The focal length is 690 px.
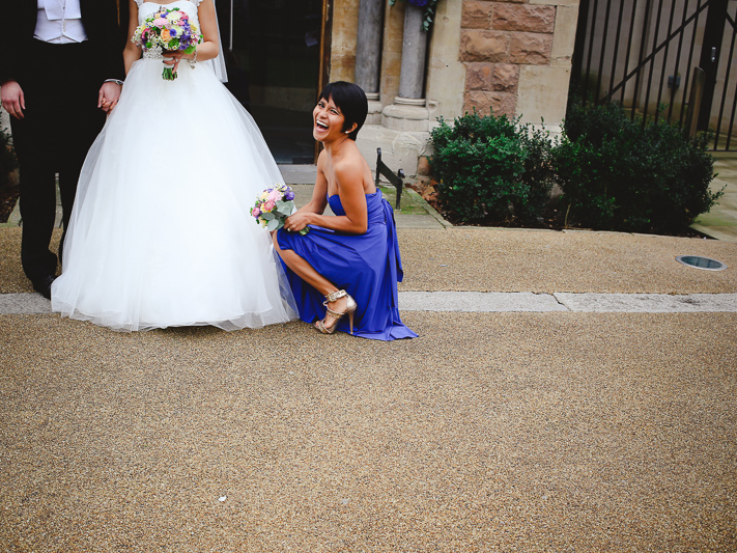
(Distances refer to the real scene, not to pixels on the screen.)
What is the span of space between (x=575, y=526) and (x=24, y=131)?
11.6 ft

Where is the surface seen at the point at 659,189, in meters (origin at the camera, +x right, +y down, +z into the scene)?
(2.65, -0.79, 6.30)

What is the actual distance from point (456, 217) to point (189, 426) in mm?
4224

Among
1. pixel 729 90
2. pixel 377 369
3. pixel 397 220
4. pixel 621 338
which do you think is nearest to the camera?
pixel 377 369

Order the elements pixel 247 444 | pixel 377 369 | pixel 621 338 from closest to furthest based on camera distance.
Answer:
pixel 247 444, pixel 377 369, pixel 621 338

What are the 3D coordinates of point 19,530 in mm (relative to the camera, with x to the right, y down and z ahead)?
(-1134, 825, 2200)

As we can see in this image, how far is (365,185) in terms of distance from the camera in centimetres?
380

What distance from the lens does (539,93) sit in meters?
7.48

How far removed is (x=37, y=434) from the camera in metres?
2.71

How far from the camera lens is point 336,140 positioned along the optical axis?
3.68 metres

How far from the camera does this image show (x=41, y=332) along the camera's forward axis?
358cm

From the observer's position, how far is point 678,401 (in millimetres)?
3341

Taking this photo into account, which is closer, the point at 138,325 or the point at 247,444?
the point at 247,444

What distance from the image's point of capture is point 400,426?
2.94 m

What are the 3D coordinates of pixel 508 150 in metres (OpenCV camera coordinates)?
(1.26, -1.13, 6.21)

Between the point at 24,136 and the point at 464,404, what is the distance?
2897 mm

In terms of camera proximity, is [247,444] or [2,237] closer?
[247,444]

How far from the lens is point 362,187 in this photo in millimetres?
3672

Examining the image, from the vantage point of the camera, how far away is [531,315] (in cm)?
433

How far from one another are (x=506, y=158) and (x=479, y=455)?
397 cm

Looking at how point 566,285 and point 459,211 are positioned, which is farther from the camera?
point 459,211

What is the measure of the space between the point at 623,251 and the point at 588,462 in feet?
11.0

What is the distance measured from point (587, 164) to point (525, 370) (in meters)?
3.43
